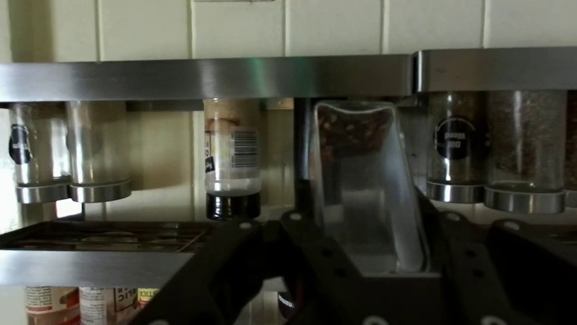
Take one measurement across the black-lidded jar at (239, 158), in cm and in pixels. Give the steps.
Real size ≈ 4.0 cm
Endpoints: (204, 160), (259, 158)
Size in the image = √((259 − 204)² + (160 − 158)²) = 55 px
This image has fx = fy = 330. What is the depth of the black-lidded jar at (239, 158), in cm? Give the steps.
Distance from the camera = focal length × real size / size in the image = 330 × 4.0 / 55 = 24.0 cm
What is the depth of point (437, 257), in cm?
10.7
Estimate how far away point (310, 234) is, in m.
0.109
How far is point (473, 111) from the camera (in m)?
0.237
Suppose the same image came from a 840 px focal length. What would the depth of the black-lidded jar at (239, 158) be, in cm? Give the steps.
Distance from the camera = focal length × real size / size in the image = 840 × 4.0 / 55 = 61.1 cm
